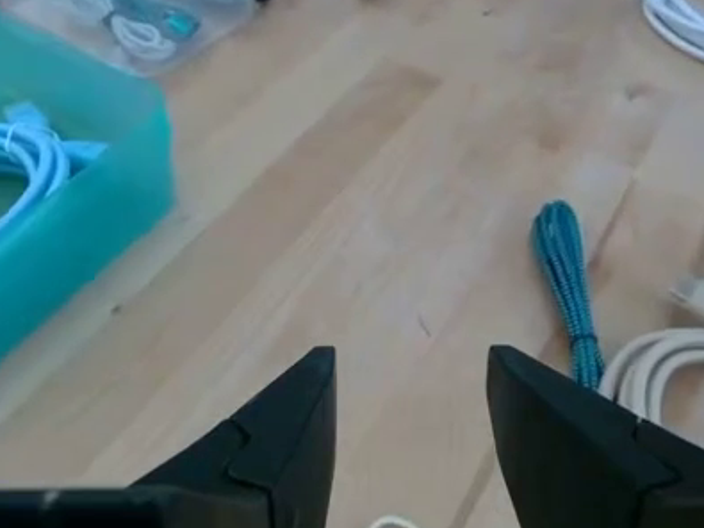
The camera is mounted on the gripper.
- In the actual world, pixel x=565, y=525 is how far from pixel x=155, y=241 in millimetres? A rough figure will do.
- My estimate is 280 mm.
- What's the 3D distance pixel x=573, y=129 to pixel x=592, y=273 in millimetres? A rough figure will do.
- Somewhere around 116 mm.
- From where this photo was taken, how far away is pixel x=234, y=468 in millimetres? A rough figure will do.
- Looks like 62 mm.
- So how far away from us is pixel x=573, y=129 in this picture in millimetres? A rough figure will do.
- Close to 374 mm.
